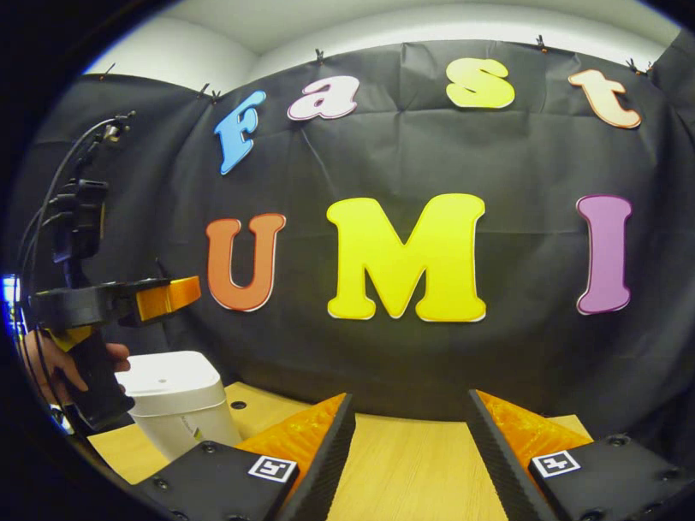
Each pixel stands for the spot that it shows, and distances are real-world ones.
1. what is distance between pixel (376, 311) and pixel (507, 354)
30.2 cm
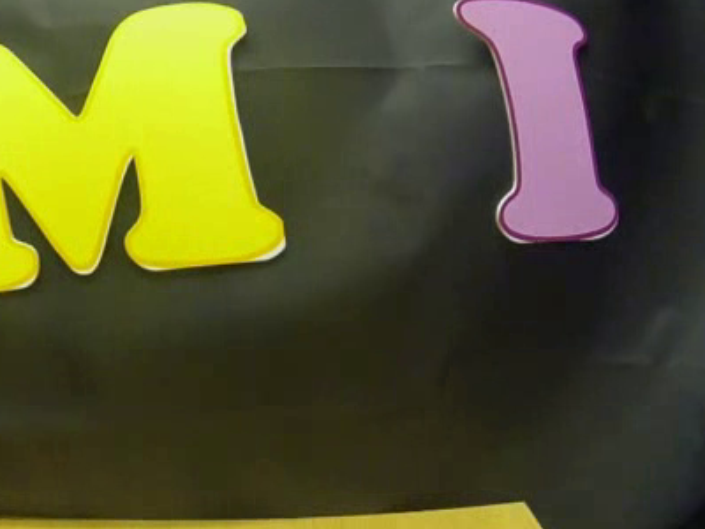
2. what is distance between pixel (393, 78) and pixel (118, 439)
50.1 cm
